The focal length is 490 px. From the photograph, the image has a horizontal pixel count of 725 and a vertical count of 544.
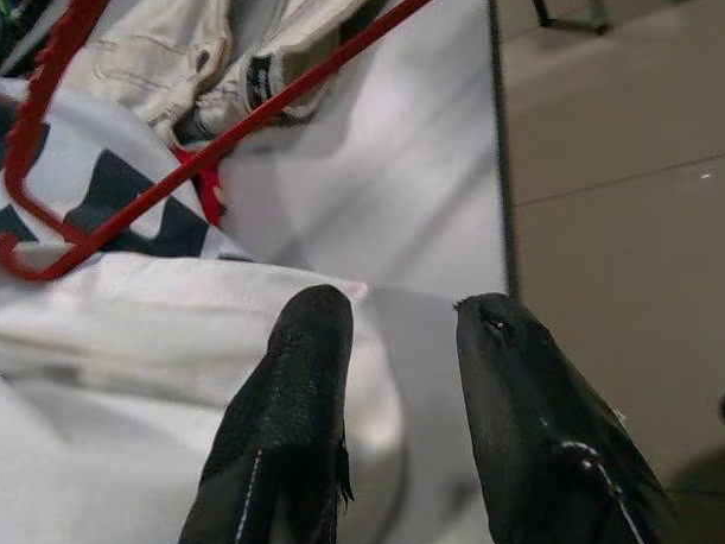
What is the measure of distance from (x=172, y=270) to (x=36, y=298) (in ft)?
0.172

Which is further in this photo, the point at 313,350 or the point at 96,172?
the point at 96,172

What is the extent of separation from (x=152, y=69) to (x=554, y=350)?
0.386 m

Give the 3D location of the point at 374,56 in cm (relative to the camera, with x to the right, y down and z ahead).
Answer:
(0.6, -12.4, 27.7)

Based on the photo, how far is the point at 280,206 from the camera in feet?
0.851

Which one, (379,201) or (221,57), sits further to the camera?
(221,57)

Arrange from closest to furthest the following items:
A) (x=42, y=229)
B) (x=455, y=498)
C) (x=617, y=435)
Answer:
(x=617, y=435)
(x=455, y=498)
(x=42, y=229)

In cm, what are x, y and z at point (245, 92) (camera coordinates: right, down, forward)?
(-7.1, -10.7, 28.4)

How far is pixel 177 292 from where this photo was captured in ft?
0.515

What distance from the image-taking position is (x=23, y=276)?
0.175 metres

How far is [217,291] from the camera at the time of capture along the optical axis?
157 millimetres

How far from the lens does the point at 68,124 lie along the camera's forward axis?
9.08 inches

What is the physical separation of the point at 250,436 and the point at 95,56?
0.443 m

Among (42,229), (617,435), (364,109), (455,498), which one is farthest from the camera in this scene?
(364,109)

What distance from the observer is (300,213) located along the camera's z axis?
24.8 centimetres

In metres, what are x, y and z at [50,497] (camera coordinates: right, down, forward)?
(-0.063, 0.045, 0.094)

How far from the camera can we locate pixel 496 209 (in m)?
0.189

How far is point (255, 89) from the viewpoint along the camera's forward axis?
27.8cm

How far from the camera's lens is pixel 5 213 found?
0.647 feet

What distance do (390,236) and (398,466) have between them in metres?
0.095

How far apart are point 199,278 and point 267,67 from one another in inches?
6.25

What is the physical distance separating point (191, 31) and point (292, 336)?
0.362m

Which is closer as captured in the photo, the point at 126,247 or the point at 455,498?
the point at 455,498
